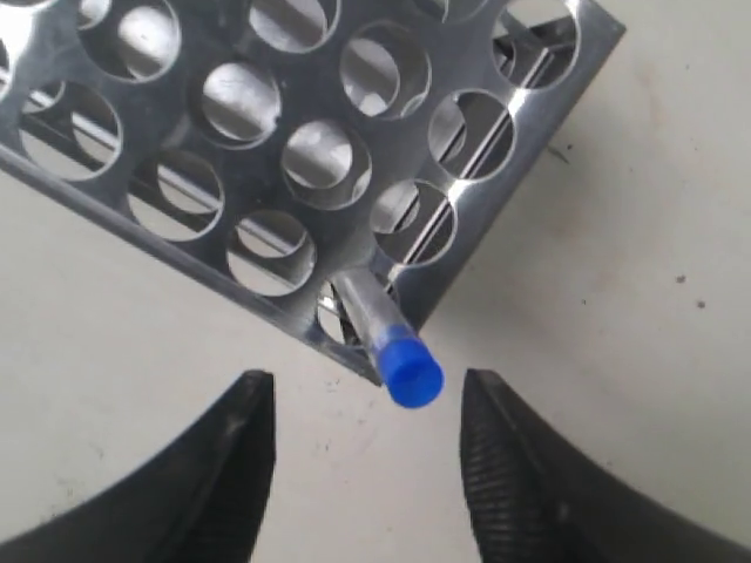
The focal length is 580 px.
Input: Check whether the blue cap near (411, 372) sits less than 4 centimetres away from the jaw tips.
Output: Yep
